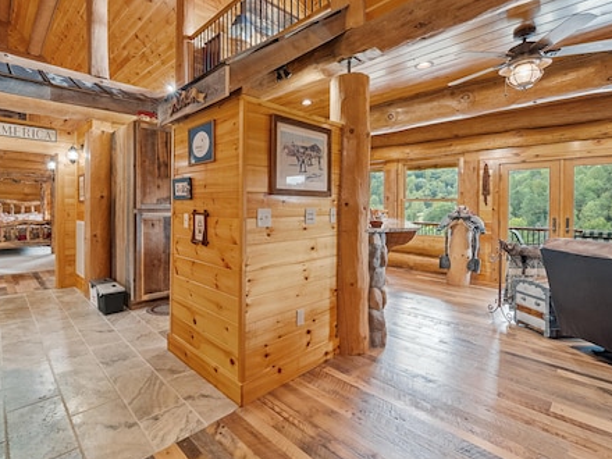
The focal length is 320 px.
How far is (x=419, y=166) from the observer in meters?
6.83

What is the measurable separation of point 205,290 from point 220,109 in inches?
53.4

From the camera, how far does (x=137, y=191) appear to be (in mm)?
3634

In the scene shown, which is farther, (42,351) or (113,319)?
(113,319)

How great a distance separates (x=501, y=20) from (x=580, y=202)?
3.95 meters

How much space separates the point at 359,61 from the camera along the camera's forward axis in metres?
2.99

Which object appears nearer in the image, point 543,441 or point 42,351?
point 543,441

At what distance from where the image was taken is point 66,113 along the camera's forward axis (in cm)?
349

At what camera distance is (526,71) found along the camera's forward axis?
9.64 ft

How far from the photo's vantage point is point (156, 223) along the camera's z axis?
384 centimetres

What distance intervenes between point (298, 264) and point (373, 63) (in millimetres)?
2389

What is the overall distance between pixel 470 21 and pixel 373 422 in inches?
112

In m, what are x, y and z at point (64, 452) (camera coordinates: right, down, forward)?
(-1.29, 1.18, 1.55)

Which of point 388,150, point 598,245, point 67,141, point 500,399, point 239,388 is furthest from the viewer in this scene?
point 388,150

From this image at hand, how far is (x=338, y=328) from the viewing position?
298 cm

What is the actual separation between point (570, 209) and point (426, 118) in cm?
259

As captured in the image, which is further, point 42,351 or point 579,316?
point 579,316

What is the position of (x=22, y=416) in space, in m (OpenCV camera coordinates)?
(-1.75, 1.15, 1.75)

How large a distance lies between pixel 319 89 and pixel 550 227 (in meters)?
4.18

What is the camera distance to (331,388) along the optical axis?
243 centimetres

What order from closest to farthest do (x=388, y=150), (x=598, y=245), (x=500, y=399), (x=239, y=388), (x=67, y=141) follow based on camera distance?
(x=239, y=388) < (x=500, y=399) < (x=598, y=245) < (x=67, y=141) < (x=388, y=150)

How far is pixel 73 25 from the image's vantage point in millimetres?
5365

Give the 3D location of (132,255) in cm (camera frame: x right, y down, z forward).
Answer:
(-224, 33, 372)
